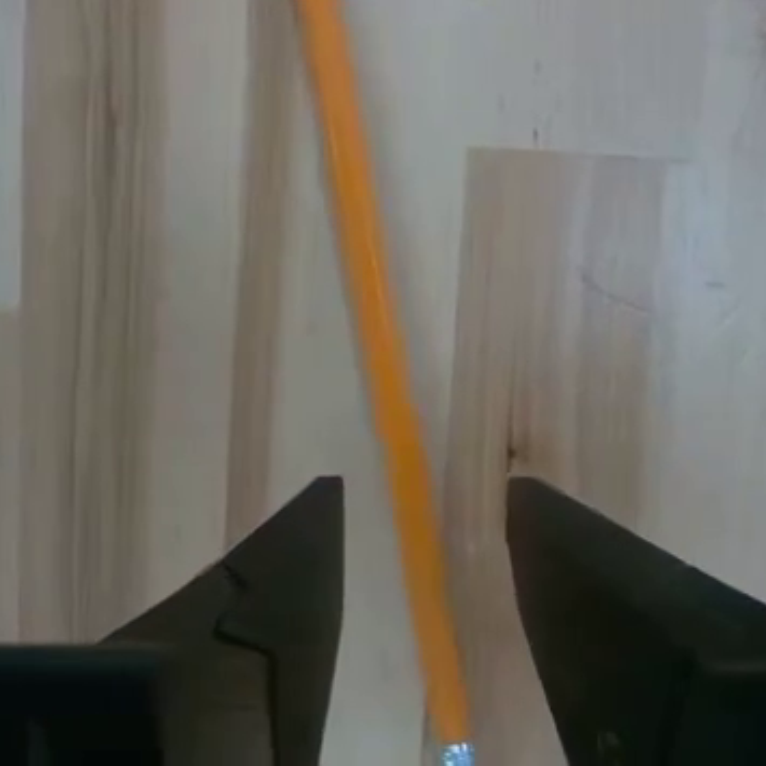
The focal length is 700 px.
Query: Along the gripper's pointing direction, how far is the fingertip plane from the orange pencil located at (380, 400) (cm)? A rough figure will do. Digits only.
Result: 3
